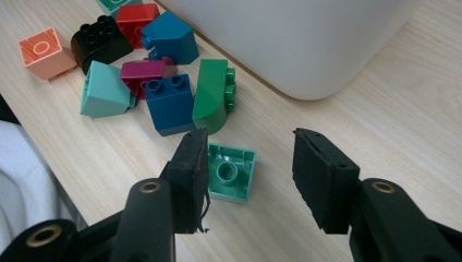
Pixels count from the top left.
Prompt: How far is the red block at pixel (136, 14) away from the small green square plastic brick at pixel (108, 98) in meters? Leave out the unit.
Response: 0.075

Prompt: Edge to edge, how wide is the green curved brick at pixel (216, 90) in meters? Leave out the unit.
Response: 0.026

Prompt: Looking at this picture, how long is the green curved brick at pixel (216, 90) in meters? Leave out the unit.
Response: 0.054

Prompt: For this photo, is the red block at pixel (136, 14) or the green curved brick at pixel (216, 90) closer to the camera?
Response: green curved brick

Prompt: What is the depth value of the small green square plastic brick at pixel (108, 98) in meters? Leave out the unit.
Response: 0.173

